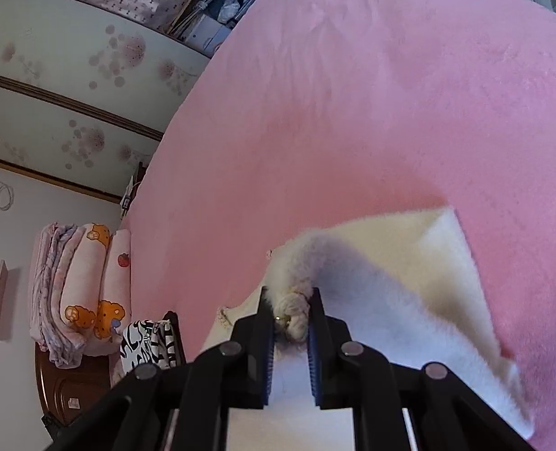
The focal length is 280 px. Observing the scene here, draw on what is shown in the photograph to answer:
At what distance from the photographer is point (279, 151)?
481 millimetres

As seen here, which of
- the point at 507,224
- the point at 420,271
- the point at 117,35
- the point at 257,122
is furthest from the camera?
the point at 117,35

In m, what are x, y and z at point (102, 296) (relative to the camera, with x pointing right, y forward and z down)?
(-0.822, 1.074, 0.333)

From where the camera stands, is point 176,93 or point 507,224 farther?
point 176,93

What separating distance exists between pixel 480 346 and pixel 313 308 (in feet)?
0.625

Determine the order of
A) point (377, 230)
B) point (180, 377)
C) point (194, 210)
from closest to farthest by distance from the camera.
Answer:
point (180, 377) → point (377, 230) → point (194, 210)

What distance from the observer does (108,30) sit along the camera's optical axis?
1.206 meters

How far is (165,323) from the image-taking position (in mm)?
632

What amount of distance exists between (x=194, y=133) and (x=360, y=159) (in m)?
0.724

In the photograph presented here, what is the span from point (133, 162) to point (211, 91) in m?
1.457

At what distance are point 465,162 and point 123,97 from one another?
2065 mm

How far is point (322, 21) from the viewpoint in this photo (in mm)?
474

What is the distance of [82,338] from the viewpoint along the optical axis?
93.3 cm

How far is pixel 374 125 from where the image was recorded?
1.074 ft

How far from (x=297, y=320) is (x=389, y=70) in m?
0.365

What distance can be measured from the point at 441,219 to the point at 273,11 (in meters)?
0.845

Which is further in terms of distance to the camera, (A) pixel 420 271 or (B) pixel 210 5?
(B) pixel 210 5

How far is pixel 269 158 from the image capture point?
0.498 meters

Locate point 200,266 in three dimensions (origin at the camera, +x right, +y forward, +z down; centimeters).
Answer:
(-18.0, 62.0, 9.4)

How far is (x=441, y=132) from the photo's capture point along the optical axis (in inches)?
9.97

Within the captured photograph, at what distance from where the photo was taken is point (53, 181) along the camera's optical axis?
70.95 inches

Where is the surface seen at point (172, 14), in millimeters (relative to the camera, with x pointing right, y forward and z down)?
(-705, 1326, -1373)

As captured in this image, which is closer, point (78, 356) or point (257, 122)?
point (257, 122)
